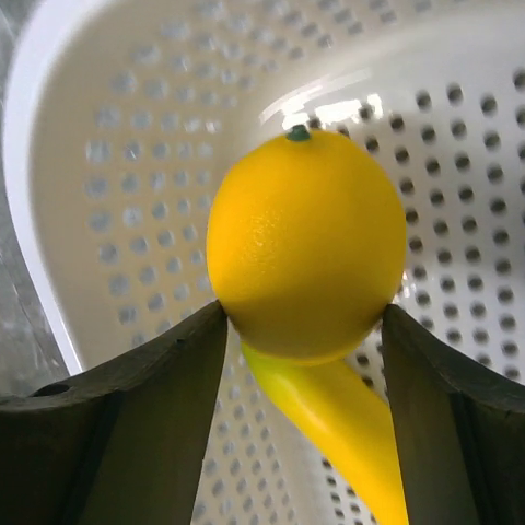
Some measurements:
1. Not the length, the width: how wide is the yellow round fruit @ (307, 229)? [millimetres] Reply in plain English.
63 millimeters, roughly.
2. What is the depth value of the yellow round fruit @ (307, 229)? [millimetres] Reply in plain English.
120 millimeters.
